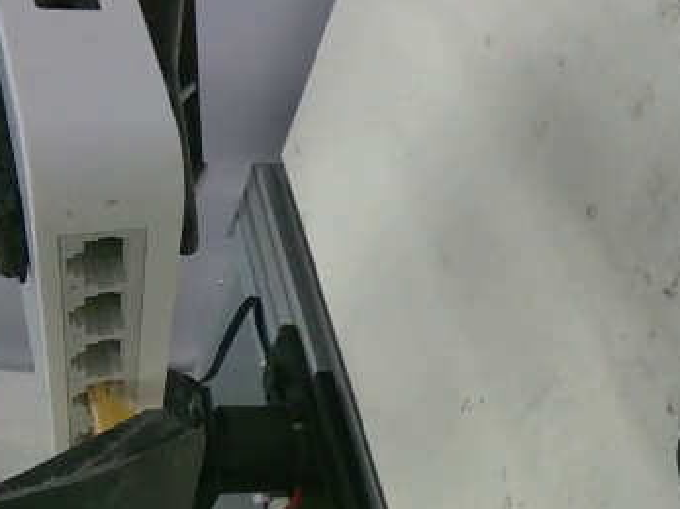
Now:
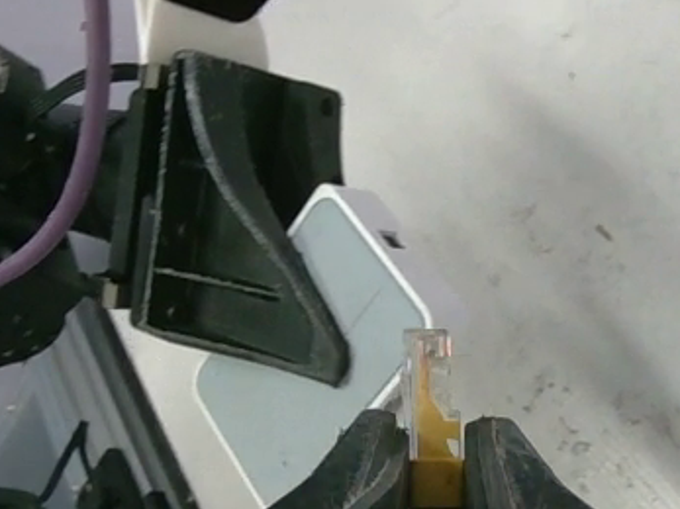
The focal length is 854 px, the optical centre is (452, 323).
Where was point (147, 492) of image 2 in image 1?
[315, 371]
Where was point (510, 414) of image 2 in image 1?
[647, 299]
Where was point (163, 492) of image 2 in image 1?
[332, 372]
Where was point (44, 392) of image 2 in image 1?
[243, 268]
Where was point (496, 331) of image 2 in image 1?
[636, 184]
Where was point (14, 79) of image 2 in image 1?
moved
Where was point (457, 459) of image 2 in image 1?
moved
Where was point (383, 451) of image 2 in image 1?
on the gripper
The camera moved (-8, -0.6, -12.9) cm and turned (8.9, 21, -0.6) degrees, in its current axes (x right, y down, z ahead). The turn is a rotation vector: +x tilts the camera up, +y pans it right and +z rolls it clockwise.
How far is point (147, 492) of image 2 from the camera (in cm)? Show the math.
In image 1: (315, 371)
Lens distortion: small
With the camera's turn undone = (315, 371) rotated by (-8.9, -21, 0.6) degrees = (-53, 521)
Disparity in x = -53 − 147 = -200 px
Pixels from centre = -53 − 452 = -505 px
Depth = (focal length × move right − pixels from centre × move ahead) / disparity = (854 × (-8) − (-505) × (-12.9)) / (-200) = (-6832 − 6514.5) / (-200) = -13346.5 / (-200) = 66.7 cm
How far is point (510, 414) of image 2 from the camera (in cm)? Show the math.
In image 1: (647, 299)
Lens distortion: small
With the camera's turn undone = (647, 299) rotated by (-8.9, -21, 0.6) degrees = (329, 433)
Disparity in x = 329 − 510 = -181 px
Pixels from centre = 329 − 452 = -123 px
Depth = (focal length × move right − pixels from centre × move ahead) / disparity = (854 × (-8) − (-123) × (-12.9)) / (-181) = (-6832 − 1586.7) / (-181) = -8418.7 / (-181) = 46.5 cm
